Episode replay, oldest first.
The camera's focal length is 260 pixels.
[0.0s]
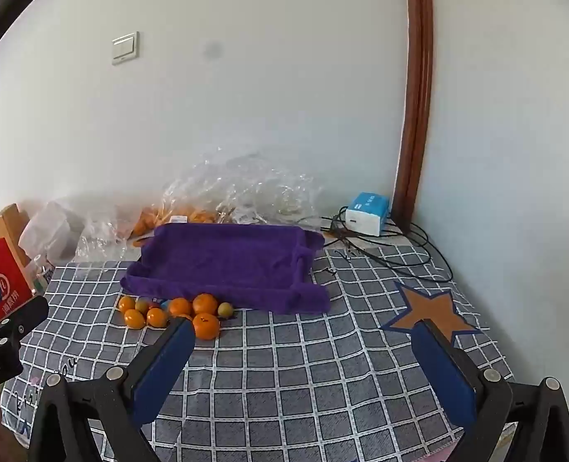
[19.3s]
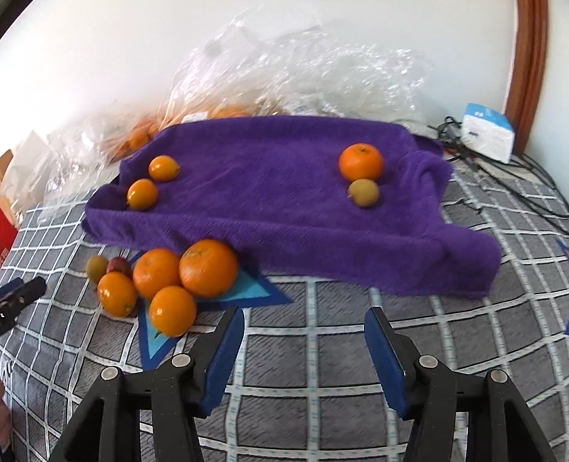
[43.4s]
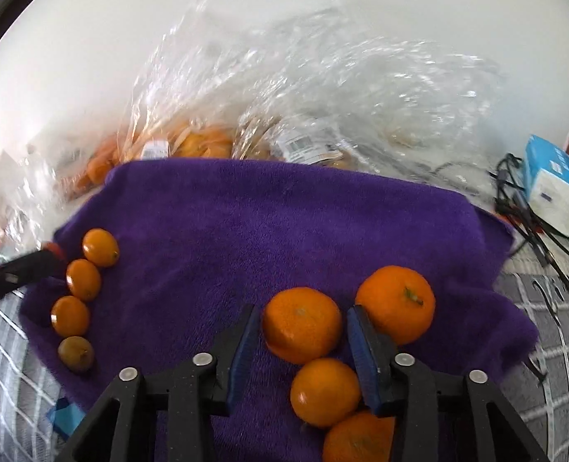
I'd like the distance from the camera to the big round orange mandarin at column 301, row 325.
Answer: 107 mm
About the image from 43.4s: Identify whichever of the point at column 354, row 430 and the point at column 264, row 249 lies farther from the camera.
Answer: the point at column 264, row 249
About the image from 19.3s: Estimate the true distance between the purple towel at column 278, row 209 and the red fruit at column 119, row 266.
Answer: 145 mm
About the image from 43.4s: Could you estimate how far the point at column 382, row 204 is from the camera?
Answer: 169 mm
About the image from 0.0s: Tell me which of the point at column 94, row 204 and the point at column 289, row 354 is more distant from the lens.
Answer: the point at column 94, row 204
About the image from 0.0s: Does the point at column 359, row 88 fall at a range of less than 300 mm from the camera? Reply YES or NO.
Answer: NO
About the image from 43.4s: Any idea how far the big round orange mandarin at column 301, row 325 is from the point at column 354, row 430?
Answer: 52 mm
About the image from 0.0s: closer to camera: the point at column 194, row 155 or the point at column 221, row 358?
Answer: the point at column 221, row 358
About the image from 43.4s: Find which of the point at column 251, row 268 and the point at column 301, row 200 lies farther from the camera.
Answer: the point at column 301, row 200
